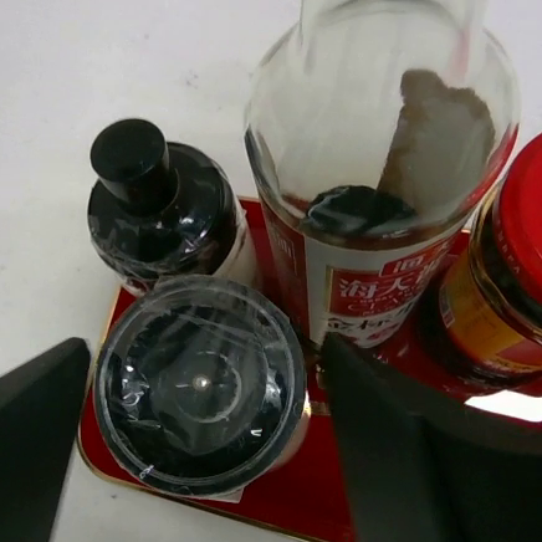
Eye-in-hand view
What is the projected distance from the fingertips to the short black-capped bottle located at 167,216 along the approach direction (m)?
0.049 m.
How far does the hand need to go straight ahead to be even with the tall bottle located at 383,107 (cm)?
Estimated 1.8 cm.
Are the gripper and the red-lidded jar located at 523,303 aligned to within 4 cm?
no
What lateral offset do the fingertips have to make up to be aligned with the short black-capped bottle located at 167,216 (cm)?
Estimate: 1.4 cm to the left.
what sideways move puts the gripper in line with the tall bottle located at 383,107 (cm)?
Approximately 4.1 cm to the right.
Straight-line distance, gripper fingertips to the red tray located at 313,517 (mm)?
Something like 139 mm.
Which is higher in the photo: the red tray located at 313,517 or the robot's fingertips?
In the photo, the robot's fingertips appear higher than the red tray located at 313,517.
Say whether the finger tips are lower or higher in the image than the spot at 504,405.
The finger tips are higher in the image.
